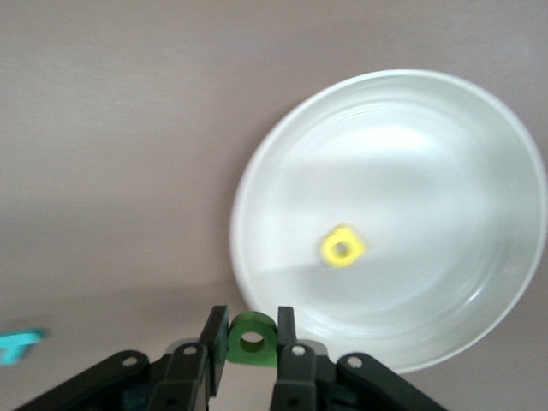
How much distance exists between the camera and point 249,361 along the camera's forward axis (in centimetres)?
15.4

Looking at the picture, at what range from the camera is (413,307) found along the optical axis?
0.790 feet

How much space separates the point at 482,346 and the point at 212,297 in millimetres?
213

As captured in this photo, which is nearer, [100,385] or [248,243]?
[100,385]

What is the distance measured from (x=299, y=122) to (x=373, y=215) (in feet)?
0.271

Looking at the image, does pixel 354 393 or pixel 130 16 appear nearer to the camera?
pixel 354 393

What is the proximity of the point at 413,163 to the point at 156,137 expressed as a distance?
0.169m

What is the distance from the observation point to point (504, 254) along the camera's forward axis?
22.4cm

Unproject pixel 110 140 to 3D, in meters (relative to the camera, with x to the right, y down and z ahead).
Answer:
(-0.107, -0.043, 0.213)

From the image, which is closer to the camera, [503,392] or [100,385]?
[100,385]

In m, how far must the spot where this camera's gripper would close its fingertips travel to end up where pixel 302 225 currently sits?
0.081

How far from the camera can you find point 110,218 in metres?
0.224

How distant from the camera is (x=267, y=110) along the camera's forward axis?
0.698ft

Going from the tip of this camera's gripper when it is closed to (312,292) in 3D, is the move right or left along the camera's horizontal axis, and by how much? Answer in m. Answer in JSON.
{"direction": "right", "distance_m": 0.037}

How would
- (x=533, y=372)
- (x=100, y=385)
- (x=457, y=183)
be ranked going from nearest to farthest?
(x=100, y=385)
(x=457, y=183)
(x=533, y=372)

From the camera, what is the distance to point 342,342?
9.31 inches

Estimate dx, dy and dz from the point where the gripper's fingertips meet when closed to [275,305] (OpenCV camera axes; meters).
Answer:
(0.010, 0.007, 0.061)

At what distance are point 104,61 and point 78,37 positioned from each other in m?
0.020

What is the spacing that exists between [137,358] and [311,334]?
14.5 centimetres

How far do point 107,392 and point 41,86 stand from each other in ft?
0.636

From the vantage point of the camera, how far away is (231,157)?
0.218 meters

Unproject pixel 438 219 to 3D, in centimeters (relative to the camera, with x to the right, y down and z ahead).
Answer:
(11.2, 0.9, 22.8)

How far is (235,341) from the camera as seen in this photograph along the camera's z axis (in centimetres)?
15.2

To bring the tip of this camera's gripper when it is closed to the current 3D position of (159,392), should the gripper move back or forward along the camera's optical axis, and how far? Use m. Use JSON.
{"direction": "back", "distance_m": 0.073}

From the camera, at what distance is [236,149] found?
217 mm

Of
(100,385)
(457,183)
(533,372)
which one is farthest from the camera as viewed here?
(533,372)

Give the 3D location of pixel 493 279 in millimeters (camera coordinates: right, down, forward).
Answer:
(151, 50, 228)
